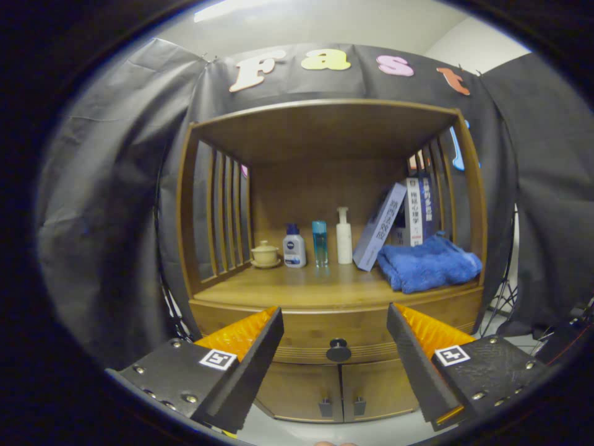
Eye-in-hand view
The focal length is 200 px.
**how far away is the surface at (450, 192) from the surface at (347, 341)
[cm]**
40.1 cm

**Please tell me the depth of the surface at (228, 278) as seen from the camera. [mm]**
474 mm

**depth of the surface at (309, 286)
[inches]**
15.5 in

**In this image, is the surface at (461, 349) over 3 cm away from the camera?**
yes

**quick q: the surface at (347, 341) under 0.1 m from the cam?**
no

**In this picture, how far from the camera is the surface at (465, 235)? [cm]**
60.9 cm

